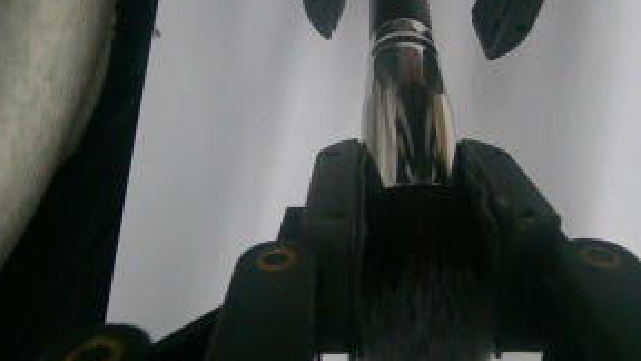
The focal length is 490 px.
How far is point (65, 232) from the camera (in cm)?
25.5
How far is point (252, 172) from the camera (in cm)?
20.2
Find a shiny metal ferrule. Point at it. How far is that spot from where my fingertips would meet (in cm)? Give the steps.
Where the fingertips would meet: pixel (406, 175), depth ~ 11.2 cm
Shiny metal ferrule: pixel (406, 110), depth ~ 8.6 cm
Ahead = object depth - fingertip depth = 8.6 - 11.2 = -2.6 cm
Right of the fingertips ~ -0.2 cm
Down from the fingertips ~ -1.3 cm
Total distance = sqrt(ahead**2 + right**2 + down**2) = sqrt((-2.6)**2 + (-0.2)**2 + (-1.3)**2) = 2.9 cm
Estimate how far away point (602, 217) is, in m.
0.22
